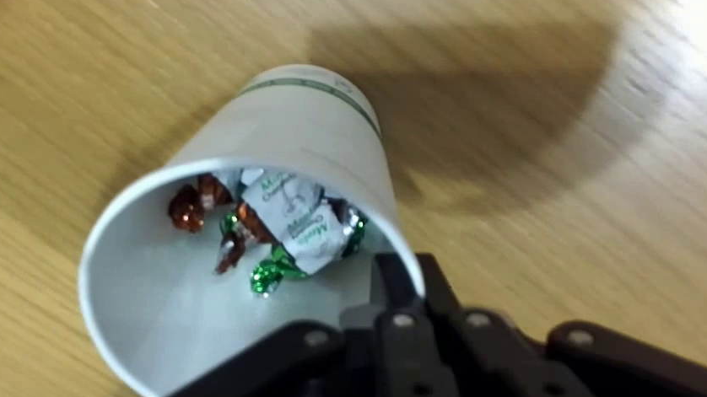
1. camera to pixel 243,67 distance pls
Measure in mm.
240 mm
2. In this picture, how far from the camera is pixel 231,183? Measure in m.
0.199 m
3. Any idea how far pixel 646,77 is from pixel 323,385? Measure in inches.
7.0 in
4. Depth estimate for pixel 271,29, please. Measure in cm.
23.5 cm
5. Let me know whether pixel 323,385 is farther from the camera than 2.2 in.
yep
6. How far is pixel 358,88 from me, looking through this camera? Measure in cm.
24.1 cm
